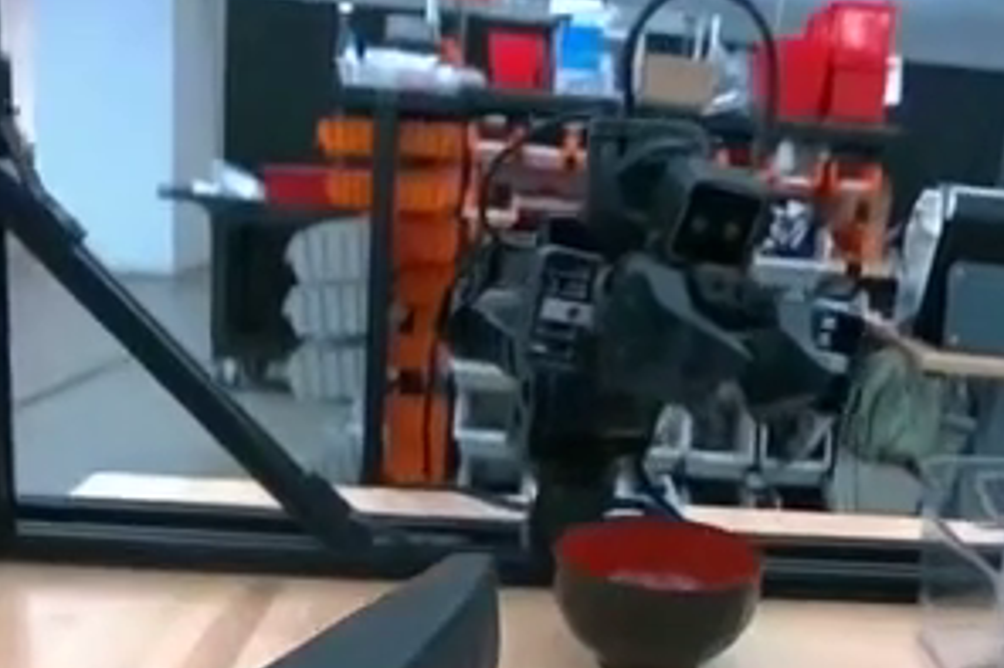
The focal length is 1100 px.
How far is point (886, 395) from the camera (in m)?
2.718
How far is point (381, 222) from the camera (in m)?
2.661
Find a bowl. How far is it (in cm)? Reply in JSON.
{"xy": [625, 608], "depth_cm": 54.8}
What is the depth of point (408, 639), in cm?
8.3
